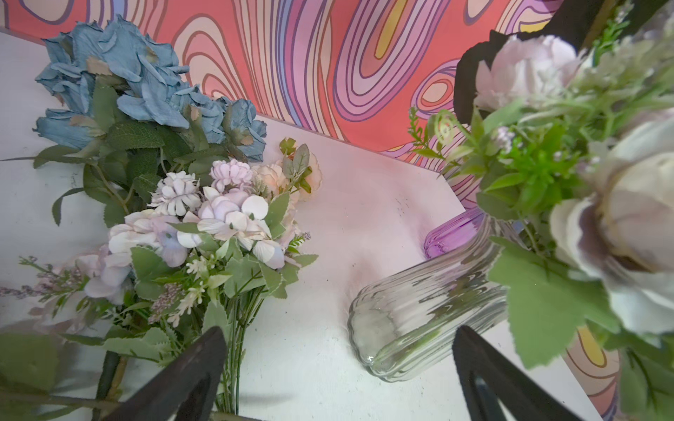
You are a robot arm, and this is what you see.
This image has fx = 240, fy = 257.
<question>What's the distance from my viewpoint to the vase located at 424,323?
[a] 11.1 cm
[b] 23.2 cm</question>
<answer>[b]</answer>
<question>Must the end effector translate rightward to align with the vase located at 424,323?
[a] Yes
[b] No</question>
<answer>[a]</answer>
